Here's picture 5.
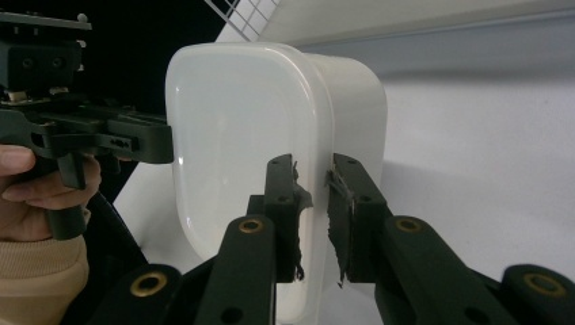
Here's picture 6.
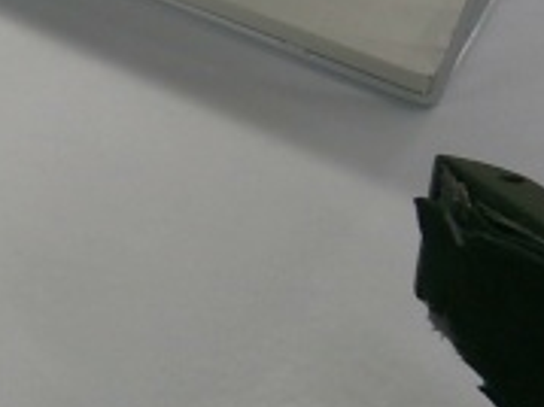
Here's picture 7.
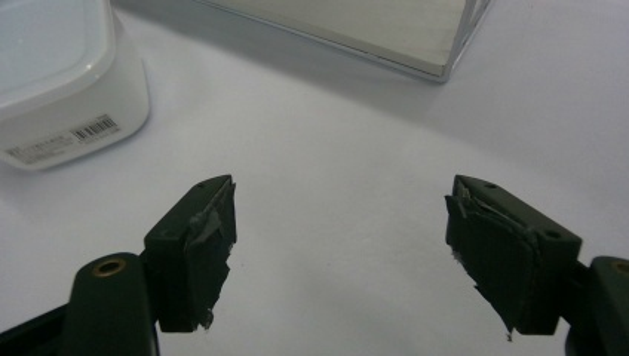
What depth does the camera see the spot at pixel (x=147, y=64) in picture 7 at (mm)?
Approximately 286 millimeters.

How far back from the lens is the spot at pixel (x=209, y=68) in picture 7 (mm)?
Approximately 274 millimeters.

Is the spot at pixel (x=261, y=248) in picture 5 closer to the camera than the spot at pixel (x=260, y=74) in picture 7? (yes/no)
Yes.

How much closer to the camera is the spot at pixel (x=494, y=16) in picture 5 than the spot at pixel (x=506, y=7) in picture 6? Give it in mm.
132 millimeters.

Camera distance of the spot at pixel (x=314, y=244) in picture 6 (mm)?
Approximately 240 millimeters.

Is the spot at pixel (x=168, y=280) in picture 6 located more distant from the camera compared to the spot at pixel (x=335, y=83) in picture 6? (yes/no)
No.

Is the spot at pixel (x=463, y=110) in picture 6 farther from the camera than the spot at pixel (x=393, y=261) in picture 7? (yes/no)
Yes.

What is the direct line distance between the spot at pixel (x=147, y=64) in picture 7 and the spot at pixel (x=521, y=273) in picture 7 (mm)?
Approximately 315 millimeters.

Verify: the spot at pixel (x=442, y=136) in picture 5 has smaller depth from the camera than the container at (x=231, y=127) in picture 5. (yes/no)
No.

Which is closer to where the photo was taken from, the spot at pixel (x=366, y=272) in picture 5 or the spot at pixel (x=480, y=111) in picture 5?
The spot at pixel (x=366, y=272) in picture 5.

